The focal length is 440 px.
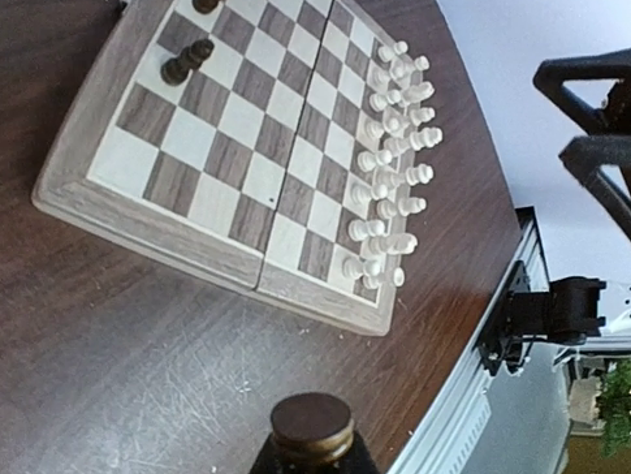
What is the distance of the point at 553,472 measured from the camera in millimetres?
779

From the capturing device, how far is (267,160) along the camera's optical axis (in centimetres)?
28.8

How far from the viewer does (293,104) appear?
30.9 centimetres

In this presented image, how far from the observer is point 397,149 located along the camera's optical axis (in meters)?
0.374

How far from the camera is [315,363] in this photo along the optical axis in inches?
13.16

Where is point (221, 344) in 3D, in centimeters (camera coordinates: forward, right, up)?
(27.9, -6.2, -7.1)

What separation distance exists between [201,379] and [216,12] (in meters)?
0.245

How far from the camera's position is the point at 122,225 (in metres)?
0.216

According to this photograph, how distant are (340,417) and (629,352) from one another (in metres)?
0.928

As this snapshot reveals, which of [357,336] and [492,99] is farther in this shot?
[492,99]

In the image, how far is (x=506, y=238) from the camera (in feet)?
2.057

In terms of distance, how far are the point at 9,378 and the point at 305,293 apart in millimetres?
196

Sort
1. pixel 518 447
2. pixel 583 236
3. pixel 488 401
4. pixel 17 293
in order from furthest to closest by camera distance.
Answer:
pixel 583 236 > pixel 518 447 > pixel 488 401 > pixel 17 293

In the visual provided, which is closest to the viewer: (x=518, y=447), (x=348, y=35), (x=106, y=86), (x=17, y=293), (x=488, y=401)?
(x=17, y=293)

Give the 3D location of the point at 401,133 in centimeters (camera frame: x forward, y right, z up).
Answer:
(39.7, 8.1, 9.7)

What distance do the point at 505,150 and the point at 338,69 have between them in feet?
1.501

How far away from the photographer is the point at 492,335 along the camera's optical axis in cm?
53.8

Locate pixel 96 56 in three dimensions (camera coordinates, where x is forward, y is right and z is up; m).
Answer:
(0.232, -0.136, 0.111)

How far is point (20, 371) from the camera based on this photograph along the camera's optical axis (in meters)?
0.189

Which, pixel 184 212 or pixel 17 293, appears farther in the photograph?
pixel 184 212

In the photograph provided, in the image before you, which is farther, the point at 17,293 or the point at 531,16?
the point at 531,16

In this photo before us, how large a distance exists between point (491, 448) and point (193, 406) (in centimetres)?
47.7

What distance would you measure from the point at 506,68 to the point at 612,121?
483 mm
